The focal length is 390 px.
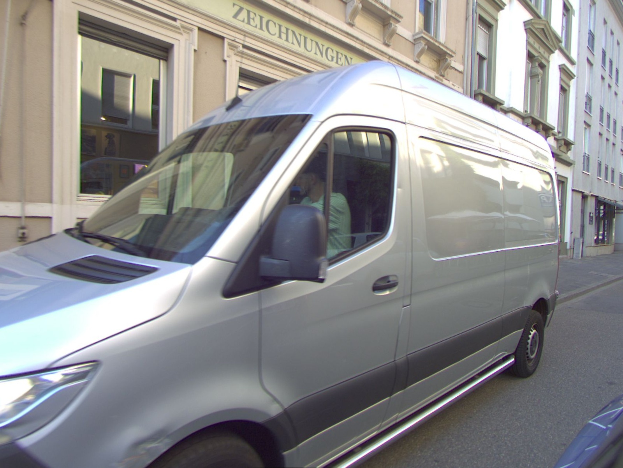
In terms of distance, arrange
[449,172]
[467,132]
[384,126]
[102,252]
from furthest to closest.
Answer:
[467,132], [449,172], [384,126], [102,252]

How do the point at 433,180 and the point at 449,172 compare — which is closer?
the point at 433,180

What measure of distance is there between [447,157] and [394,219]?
813mm

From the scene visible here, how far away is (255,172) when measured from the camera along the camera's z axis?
1726 millimetres

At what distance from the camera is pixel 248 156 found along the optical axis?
67.0 inches

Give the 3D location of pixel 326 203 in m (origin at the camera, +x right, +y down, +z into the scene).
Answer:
(0.07, -0.15, 1.94)

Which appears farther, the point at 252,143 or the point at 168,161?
the point at 168,161

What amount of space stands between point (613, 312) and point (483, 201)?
636 centimetres

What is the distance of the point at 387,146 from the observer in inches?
95.5

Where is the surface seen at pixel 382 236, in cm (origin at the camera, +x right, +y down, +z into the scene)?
(40, 1, 221)

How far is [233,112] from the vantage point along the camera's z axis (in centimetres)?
239

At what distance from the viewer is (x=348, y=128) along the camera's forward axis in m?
2.02

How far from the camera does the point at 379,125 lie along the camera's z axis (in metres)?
2.14

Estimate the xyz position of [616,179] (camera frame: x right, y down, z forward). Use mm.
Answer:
(18675, -3231, 24676)

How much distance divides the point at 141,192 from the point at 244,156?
5.49 ft

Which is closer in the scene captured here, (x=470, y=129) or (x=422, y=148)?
(x=422, y=148)

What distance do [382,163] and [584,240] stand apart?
2025cm

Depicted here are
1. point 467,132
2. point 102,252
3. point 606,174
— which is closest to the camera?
point 102,252

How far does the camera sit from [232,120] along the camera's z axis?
7.33ft

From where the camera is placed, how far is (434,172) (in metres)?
2.62

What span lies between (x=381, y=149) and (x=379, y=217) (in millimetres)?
446

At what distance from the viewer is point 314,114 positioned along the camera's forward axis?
1955 millimetres

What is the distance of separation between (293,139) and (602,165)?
1030 inches
